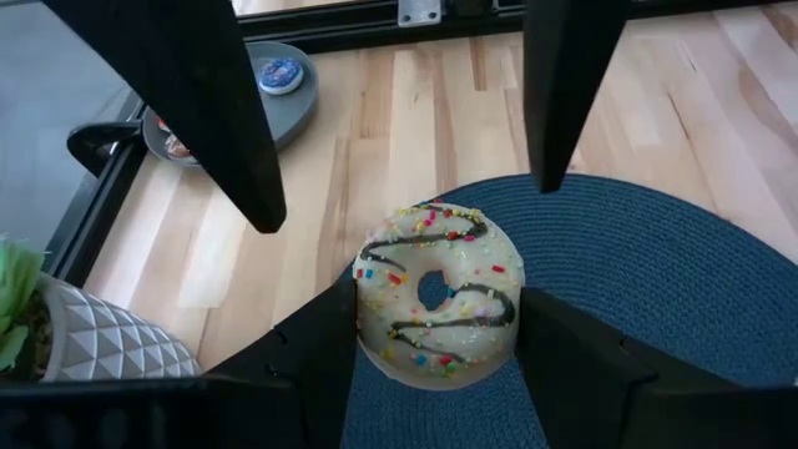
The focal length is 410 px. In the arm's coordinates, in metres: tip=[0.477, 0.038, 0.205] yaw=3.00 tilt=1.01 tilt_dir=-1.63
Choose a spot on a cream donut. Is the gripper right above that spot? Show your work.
Cream donut: pixel (439, 348)
Going straight down, the gripper lands at: (439, 299)
Offset right in the image ~ -0.001 m
Offset up in the image ~ -0.017 m
Image right, in the arm's axes = (cos(yaw), sin(yaw)) = (cos(3.00), sin(3.00)) = (-0.990, 0.141)
Image up, in the arm's axes = (-sin(yaw), cos(yaw)) = (-0.141, -0.990)
Move = offset right * image right + offset up * image up = -0.001 * (-0.990, 0.141) + (-0.017) * (-0.141, -0.990) = (0.003, 0.017) m
Goal = tip + move = (0.477, 0.038) + (0.003, 0.017) = (0.480, 0.055) m
Length of the move = sqrt(0.003**2 + 0.017**2) = 0.017 m
Lined up (within 0.02 m)? 0.017 < 0.02, so yes
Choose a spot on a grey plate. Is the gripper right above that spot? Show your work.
Grey plate: pixel (292, 106)
Going straight down, the gripper lands at: (439, 299)
Offset right in the image ~ -0.152 m
Offset up in the image ~ 0.322 m
Image right, in the arm's axes = (cos(yaw), sin(yaw)) = (cos(3.00), sin(3.00)) = (-0.990, 0.141)
Image up, in the arm's axes = (-sin(yaw), cos(yaw)) = (-0.141, -0.990)
Move = offset right * image right + offset up * image up = -0.152 * (-0.990, 0.141) + 0.322 * (-0.141, -0.990) = (0.105, -0.340) m
Goal = tip + move = (0.477, 0.038) + (0.105, -0.340) = (0.582, -0.302) m
Length of the move = sqrt(0.105**2 + (-0.340)**2) = 0.356 m
Lined up (within 0.02 m)? 0.356 >= 0.02, so no
